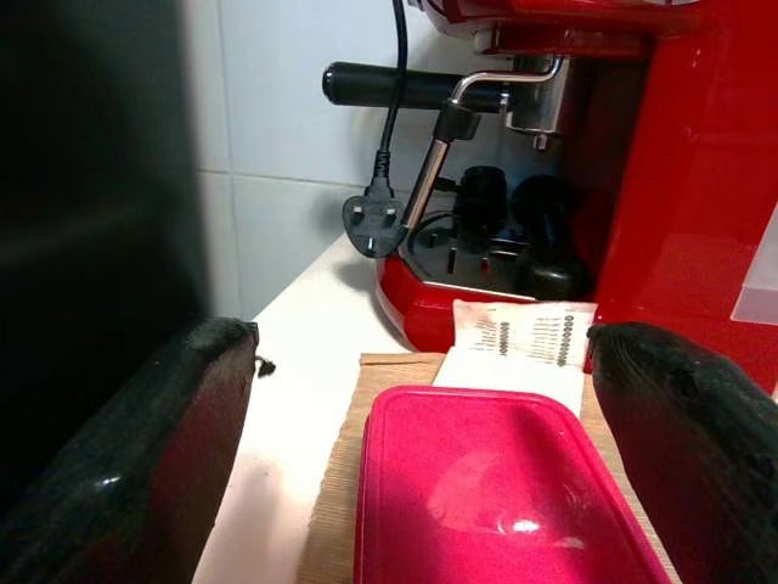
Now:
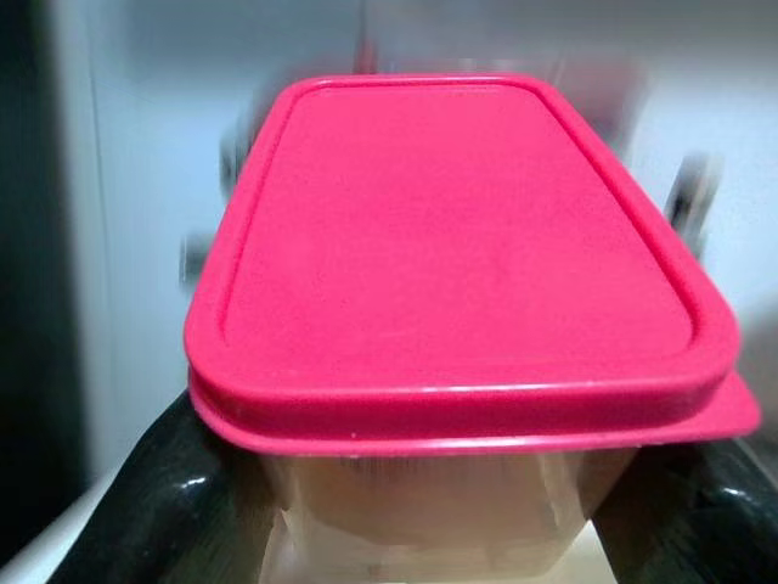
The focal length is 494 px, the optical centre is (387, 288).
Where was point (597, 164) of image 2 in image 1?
moved
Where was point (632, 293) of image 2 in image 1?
out of view
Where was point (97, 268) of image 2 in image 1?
[225, 113]
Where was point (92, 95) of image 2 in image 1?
out of view
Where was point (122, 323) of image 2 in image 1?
[249, 175]
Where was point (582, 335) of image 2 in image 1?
out of view
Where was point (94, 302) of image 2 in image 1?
[221, 151]
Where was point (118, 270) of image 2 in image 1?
[246, 116]
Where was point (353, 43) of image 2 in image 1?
out of view
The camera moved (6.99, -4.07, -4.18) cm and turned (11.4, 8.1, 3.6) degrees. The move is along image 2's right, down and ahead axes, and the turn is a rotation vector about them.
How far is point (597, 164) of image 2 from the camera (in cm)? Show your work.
In image 1: it moved, so can't triangulate
Depth: about 8.3 cm
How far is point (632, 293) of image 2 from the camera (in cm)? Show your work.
In image 1: out of view, so can't triangulate
Depth: about 6.3 cm
